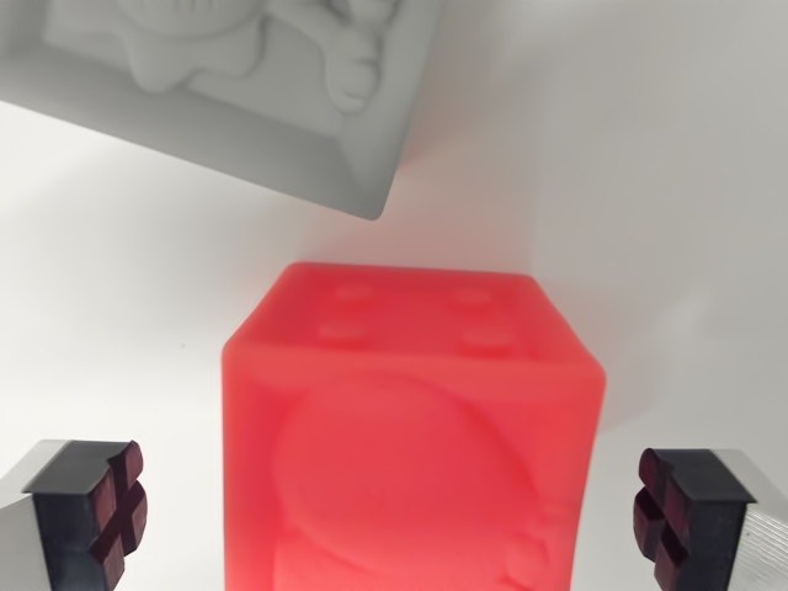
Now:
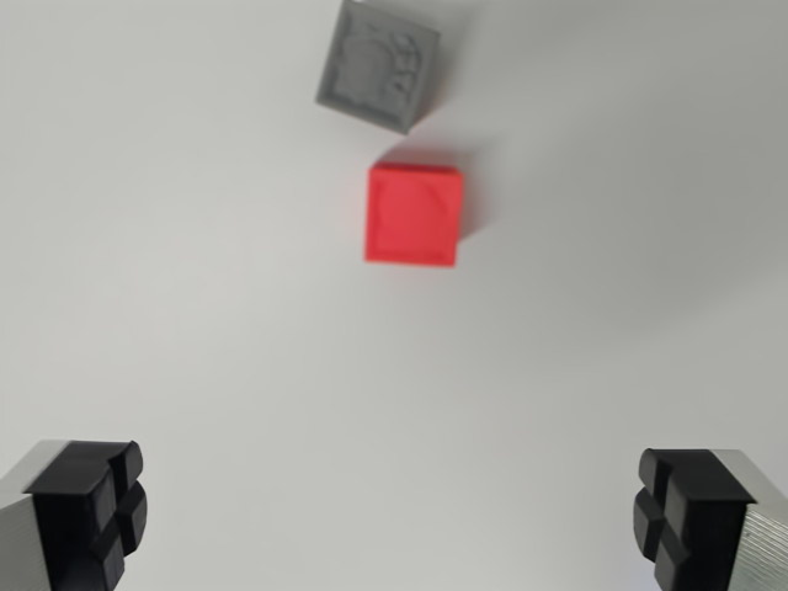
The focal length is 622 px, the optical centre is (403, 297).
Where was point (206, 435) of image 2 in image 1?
out of view
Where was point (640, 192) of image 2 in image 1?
out of view
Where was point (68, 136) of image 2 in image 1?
out of view
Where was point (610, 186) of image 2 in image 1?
out of view
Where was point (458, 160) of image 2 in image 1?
[539, 260]
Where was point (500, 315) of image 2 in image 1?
out of view
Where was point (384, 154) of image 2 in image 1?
[320, 243]
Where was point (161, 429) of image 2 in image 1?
out of view
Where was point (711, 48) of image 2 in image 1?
out of view
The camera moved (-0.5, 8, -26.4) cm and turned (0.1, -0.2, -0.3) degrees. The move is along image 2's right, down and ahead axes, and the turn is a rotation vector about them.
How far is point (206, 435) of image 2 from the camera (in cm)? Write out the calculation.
Same point in image 1: out of view, so can't triangulate
Depth by eye ~ 46.1 cm
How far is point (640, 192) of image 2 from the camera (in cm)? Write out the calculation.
Same point in image 1: out of view, so can't triangulate
Depth by eye ~ 40.3 cm
